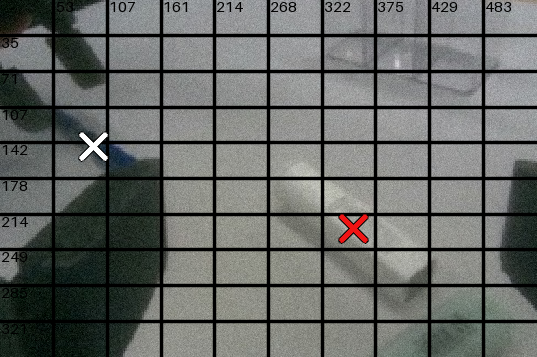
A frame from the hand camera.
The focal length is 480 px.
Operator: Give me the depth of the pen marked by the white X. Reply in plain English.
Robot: Roughly 31.3 cm from the viewpoint.
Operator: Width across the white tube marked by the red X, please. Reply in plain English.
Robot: 2.2 cm, roughly.
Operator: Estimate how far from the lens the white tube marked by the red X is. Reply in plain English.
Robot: It's 21.7 cm away.
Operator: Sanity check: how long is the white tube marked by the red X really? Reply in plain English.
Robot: 8.8 cm end to end.
